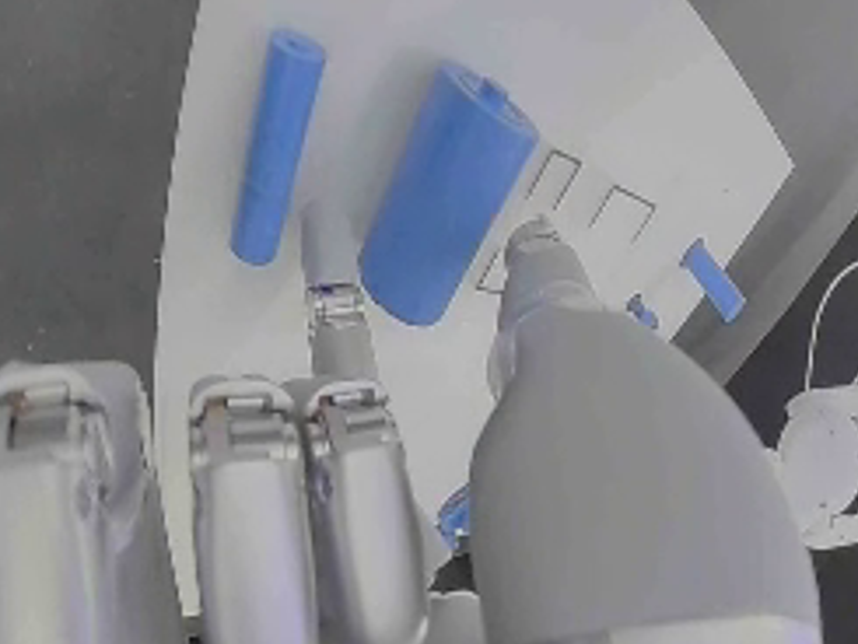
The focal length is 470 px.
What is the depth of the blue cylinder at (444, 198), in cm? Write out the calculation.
Actual span ≈ 2.9 cm
Edges: (397, 175), (491, 222)
Span in the image = √((491 − 397)² + (222 − 175)²) = 105 px
Distance = focal length × actual span / span in the image = 470 × 2.9 / 105 = 13.0 cm
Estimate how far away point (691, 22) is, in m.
0.171
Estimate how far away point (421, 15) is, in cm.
12.1
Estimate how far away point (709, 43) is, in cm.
18.4
